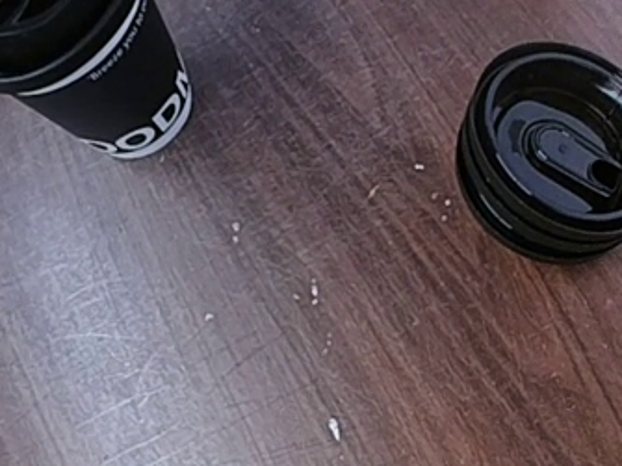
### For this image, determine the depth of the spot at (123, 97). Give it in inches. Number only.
9.9

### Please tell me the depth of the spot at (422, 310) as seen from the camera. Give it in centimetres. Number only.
27.2

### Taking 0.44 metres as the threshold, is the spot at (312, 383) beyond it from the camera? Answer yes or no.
No.

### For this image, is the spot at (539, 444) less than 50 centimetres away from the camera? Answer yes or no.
Yes.

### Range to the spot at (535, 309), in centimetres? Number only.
26.4

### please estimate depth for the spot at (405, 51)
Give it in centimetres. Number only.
31.2

